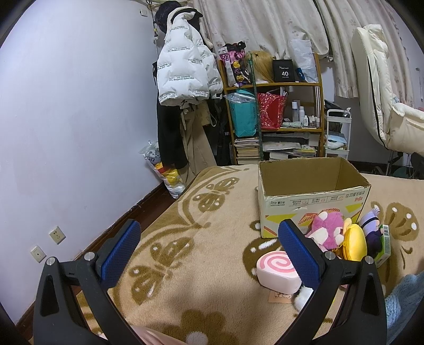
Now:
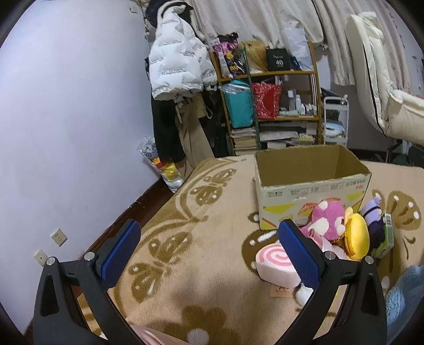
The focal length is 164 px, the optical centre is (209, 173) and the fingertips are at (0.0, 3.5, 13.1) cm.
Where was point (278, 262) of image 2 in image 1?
[279, 269]
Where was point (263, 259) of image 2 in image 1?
[264, 265]
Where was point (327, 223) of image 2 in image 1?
[326, 232]
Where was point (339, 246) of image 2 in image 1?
[337, 255]
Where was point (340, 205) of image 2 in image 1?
[340, 215]
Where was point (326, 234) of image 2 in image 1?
[325, 244]
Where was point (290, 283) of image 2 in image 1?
[289, 289]
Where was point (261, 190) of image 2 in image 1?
[265, 199]
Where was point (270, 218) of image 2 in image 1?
[271, 226]
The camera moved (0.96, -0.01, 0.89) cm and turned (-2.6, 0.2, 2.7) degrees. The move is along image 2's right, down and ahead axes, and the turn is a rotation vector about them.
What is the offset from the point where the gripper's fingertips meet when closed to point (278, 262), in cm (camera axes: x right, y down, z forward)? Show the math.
In image 1: (279, 269)
Lens distortion: too large to triangulate
Depth by eye ≈ 19.6 cm
Right of the camera ≈ 10.0 cm
Down from the camera ≈ 12.9 cm
From the fingertips = (right, down, depth) - fingertips = (10.0, 12.9, 19.6) - (0.0, 3.5, 13.1) = (10.0, 9.4, 6.5) cm
Between the fingers? no
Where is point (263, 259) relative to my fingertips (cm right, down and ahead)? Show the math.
In image 1: (264, 265)
Lens distortion: too large to triangulate
Depth by eye ≈ 21.6 cm
Right of the camera ≈ 8.2 cm
Down from the camera ≈ 13.1 cm
From the fingertips = (right, down, depth) - fingertips = (8.2, 13.1, 21.6) - (0.0, 3.5, 13.1) = (8.2, 9.6, 8.5) cm
Between the fingers? no
